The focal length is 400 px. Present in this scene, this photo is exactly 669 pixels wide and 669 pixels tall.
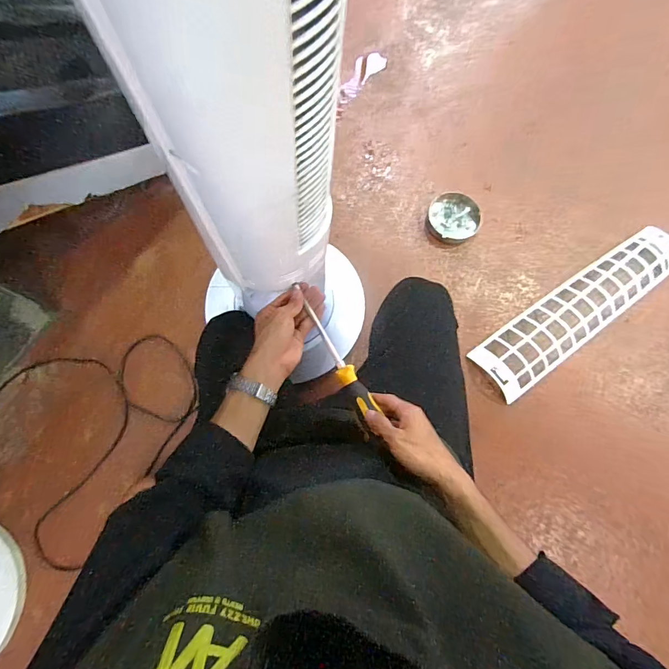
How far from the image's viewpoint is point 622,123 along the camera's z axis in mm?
986

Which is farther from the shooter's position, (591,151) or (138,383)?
(591,151)

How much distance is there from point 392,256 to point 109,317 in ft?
2.147

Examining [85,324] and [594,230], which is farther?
[594,230]

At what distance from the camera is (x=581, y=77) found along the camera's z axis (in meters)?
1.000

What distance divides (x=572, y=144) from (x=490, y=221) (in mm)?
303

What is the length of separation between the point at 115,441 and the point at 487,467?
766mm

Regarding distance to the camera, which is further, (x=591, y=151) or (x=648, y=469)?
(x=591, y=151)

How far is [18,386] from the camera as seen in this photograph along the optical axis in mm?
818

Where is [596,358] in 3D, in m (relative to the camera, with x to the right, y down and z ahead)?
(0.560, 0.053, 0.895)

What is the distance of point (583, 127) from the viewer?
1015mm

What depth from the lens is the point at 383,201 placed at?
969 millimetres

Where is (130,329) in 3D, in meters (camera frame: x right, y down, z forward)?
(-0.465, -0.010, 0.883)

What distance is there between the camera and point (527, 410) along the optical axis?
85.7 cm

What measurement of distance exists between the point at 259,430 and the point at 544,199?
2.984 ft

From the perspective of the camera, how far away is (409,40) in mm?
1048

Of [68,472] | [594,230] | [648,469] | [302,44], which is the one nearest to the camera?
[302,44]

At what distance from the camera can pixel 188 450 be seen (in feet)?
1.454

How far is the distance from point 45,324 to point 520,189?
1134mm

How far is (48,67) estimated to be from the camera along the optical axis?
61.7 centimetres

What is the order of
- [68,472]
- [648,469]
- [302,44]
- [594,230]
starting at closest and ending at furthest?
[302,44] < [68,472] < [648,469] < [594,230]

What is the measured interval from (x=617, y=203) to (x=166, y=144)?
1.044 m

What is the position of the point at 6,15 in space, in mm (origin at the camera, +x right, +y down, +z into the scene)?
(-472, -458, 556)
